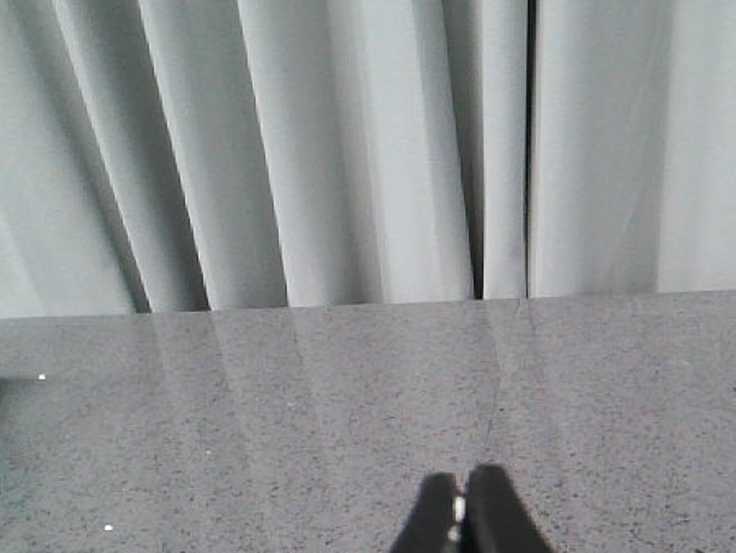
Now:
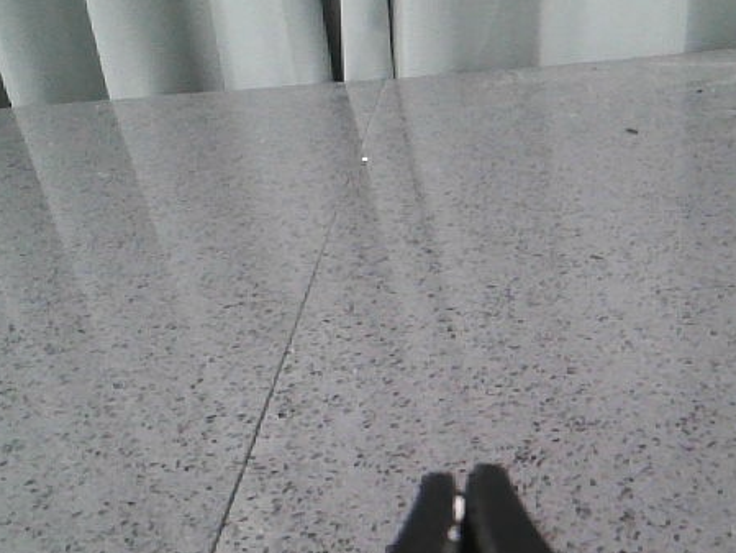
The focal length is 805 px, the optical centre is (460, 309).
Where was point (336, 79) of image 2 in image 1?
[477, 297]
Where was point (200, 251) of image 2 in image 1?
[372, 506]
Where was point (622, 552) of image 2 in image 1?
out of view
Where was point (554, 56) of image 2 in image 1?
[671, 283]
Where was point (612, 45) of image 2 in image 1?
[725, 276]
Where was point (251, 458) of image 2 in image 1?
out of view
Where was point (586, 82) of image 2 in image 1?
[699, 320]
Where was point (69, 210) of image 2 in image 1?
[267, 445]
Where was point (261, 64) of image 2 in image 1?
[415, 284]
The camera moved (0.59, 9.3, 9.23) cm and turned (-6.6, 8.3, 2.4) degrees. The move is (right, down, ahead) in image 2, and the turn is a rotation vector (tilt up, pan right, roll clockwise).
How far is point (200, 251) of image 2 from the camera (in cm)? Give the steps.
Same point in image 1: (372, 506)
Lens distortion: small
Corrected for the turn = (372, 506) rotated by (6.6, -8.3, -2.4) degrees = (261, 420)
Parallax in y = 420 − 251 = 169 px
Pixels from centre = 420 − 309 = 111 px
Depth = (focal length × move down − pixels from centre × move ahead) ÷ parallax = (805 × 9.3 − 111 × 9.23) ÷ 169 = (7486.5 − 1024.53) ÷ 169 = 6461.97 ÷ 169 = 38.2 cm
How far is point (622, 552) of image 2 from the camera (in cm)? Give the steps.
Same point in image 1: out of view, so can't triangulate
Estimated depth ≈ 20.1 cm
